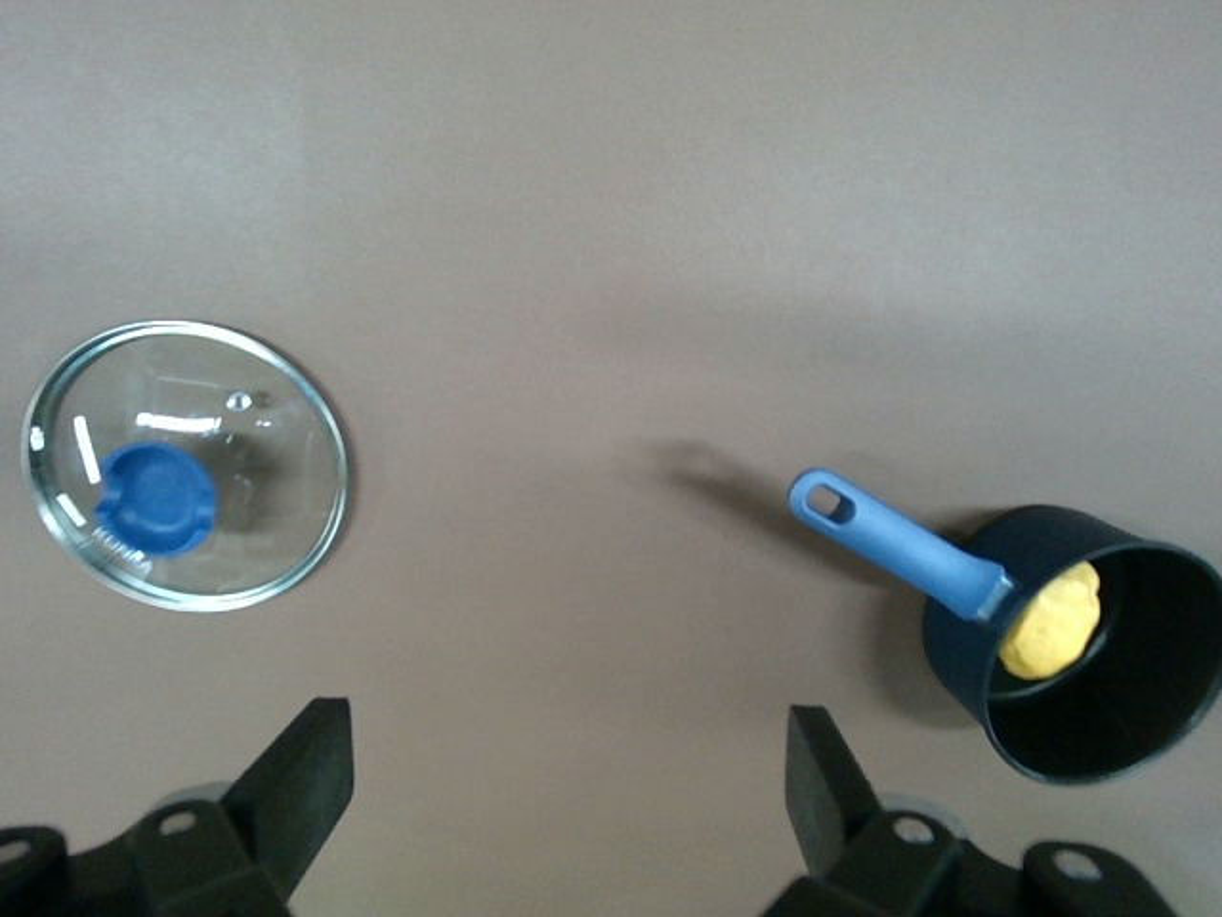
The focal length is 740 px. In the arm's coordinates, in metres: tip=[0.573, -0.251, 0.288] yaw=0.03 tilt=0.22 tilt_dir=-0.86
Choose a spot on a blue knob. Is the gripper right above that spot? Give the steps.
Blue knob: at (159, 495)
Where the gripper would land: (530, 447)
Gap right in the picture ≈ -0.192 m
Gap up in the picture ≈ -0.005 m
Picture right, in the arm's axes = (cos(yaw), sin(yaw)) = (cos(0.03), sin(0.03)) = (1.000, 0.030)
Picture up, in the arm's axes = (-sin(yaw), cos(yaw)) = (-0.030, 1.000)
Move = gap right × picture right + gap up × picture up = -0.192 × (1.000, 0.030) + (-0.005) × (-0.030, 1.000) = (-0.192, -0.011) m
Goal = tip + move = (0.573, -0.251) + (-0.192, -0.011) = (0.381, -0.262) m
Length of the move = √((-0.192)² + (-0.011)²) = 0.192 m
Lined up (within 0.02 m)? 0.192 ≥ 0.02, so no
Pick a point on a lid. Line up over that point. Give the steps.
Lid: at (188, 459)
Where the gripper would land: (530, 447)
Gap right in the picture ≈ -0.174 m
Gap up in the picture ≈ 0.014 m
Picture right, in the arm's axes = (cos(yaw), sin(yaw)) = (cos(0.03), sin(0.03)) = (1.000, 0.030)
Picture up, in the arm's axes = (-sin(yaw), cos(yaw)) = (-0.030, 1.000)
Move = gap right × picture right + gap up × picture up = -0.174 × (1.000, 0.030) + 0.014 × (-0.030, 1.000) = (-0.174, 0.009) m
Goal = tip + move = (0.573, -0.251) + (-0.174, 0.009) = (0.399, -0.242) m
Length of the move = √((-0.174)² + 0.009²) = 0.174 m
Lined up before the move (within 0.02 m)? 0.174 ≥ 0.02, so no
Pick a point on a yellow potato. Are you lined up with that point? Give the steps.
Yellow potato: at (1051, 635)
Where the gripper would land: (530, 447)
Gap right in the picture ≈ 0.329 m
Gap up in the picture ≈ -0.130 m
Picture right, in the arm's axes = (cos(yaw), sin(yaw)) = (cos(0.03), sin(0.03)) = (1.000, 0.030)
Picture up, in the arm's axes = (-sin(yaw), cos(yaw)) = (-0.030, 1.000)
Move = gap right × picture right + gap up × picture up = 0.329 × (1.000, 0.030) + (-0.130) × (-0.030, 1.000) = (0.333, -0.120) m
Goal = tip + move = (0.573, -0.251) + (0.333, -0.120) = (0.906, -0.371) m
Length of the move = √(0.333² + (-0.120)²) = 0.354 m
Lined up (within 0.02 m)? 0.354 ≥ 0.02, so no
